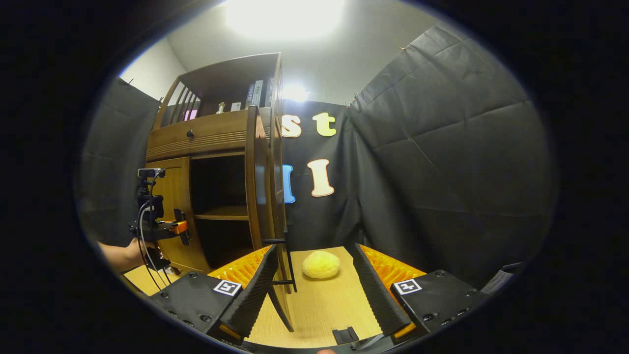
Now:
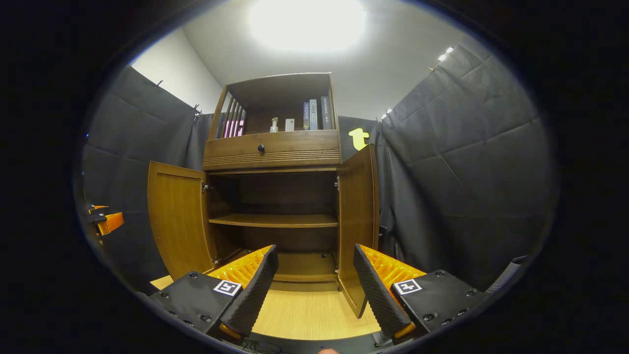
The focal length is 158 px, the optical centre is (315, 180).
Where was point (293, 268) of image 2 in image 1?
hidden
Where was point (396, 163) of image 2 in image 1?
[363, 149]
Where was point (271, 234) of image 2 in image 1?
[221, 228]
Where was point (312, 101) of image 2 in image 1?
[258, 82]
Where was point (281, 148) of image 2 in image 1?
[210, 132]
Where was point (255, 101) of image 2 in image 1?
[207, 88]
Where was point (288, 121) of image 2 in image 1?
[234, 105]
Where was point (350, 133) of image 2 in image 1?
[313, 118]
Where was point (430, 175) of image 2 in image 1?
[399, 161]
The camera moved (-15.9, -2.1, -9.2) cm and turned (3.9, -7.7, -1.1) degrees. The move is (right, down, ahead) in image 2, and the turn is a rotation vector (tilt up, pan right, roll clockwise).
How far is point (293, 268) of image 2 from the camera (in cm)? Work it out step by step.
In image 1: hidden, so can't triangulate
Estimated depth ≈ 62.7 cm
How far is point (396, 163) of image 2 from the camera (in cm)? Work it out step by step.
In image 1: (363, 149)
Lens distortion: too large to triangulate
Estimated depth ≈ 120.7 cm
